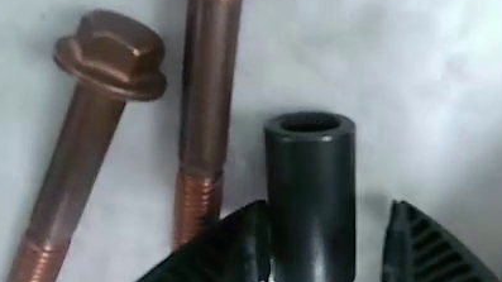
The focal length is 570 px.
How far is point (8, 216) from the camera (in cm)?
12.5
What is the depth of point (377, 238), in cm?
13.1
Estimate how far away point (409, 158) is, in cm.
12.4
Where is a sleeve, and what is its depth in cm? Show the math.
Pixel: (311, 205)
Endpoints: (268, 205), (355, 203)
Size in pixels = √((355 - 268)² + (205 - 203)²) = 87 px
Actual size ≈ 1.8 cm
Depth = focal length × actual size / size in pixels = 570 × 1.8 / 87 = 11.8 cm
